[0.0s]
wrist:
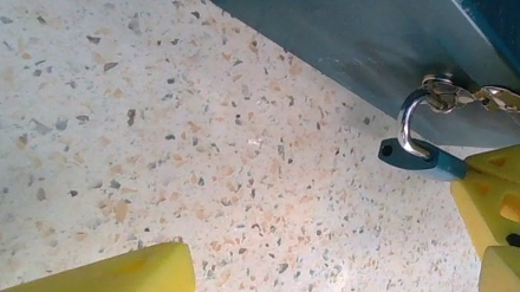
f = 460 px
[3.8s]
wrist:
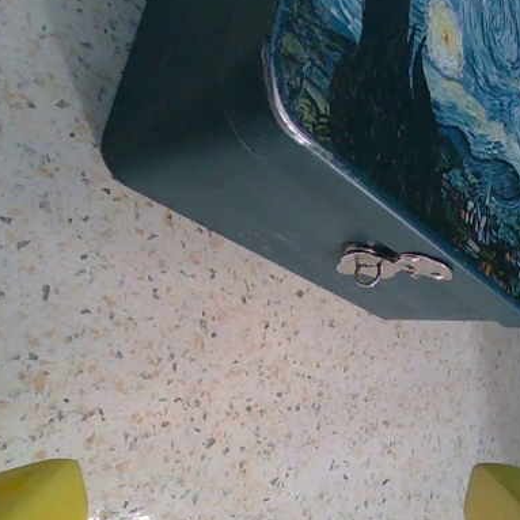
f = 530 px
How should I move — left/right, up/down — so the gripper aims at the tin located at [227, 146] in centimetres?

1.1 centimeters left; 4.8 centimeters up

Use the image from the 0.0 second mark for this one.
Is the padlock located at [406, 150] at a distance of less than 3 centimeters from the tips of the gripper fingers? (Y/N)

N

